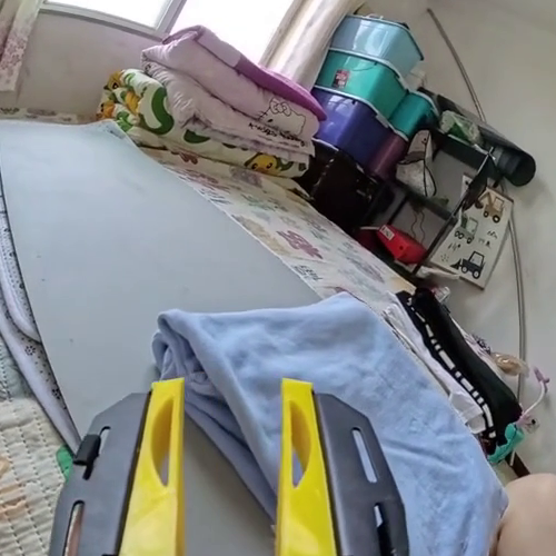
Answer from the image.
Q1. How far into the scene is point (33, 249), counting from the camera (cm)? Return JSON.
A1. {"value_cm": 32}

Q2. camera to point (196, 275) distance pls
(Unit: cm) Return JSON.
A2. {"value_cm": 44}

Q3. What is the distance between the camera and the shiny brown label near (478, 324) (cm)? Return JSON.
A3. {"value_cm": null}

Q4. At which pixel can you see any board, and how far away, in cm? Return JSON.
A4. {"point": [128, 244], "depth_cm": 43}

